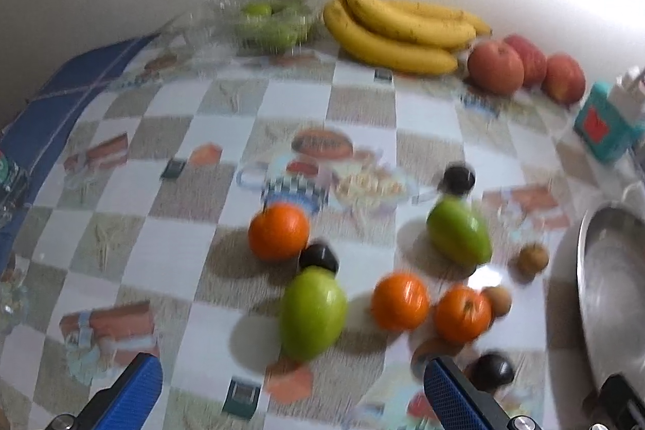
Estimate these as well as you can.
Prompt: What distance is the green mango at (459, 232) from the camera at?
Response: Roughly 188 millimetres from the viewpoint.

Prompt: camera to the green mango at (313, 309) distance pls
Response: Maybe 170 millimetres.

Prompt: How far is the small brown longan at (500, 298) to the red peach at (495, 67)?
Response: Roughly 275 millimetres in a straight line.

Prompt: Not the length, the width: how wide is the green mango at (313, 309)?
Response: I'd say 38 millimetres.

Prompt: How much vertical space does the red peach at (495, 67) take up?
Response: I'd say 57 millimetres.

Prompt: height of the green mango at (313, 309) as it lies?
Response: I'd say 34 millimetres.

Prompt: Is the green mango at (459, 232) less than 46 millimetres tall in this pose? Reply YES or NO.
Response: YES

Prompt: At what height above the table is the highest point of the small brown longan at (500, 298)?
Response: It reaches 20 millimetres.

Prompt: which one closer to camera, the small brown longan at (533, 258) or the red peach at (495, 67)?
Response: The small brown longan, I think.

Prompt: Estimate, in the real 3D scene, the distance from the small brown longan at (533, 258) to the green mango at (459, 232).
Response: Best guess: 71 millimetres.

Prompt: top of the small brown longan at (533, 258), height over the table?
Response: Its top is 21 millimetres up.

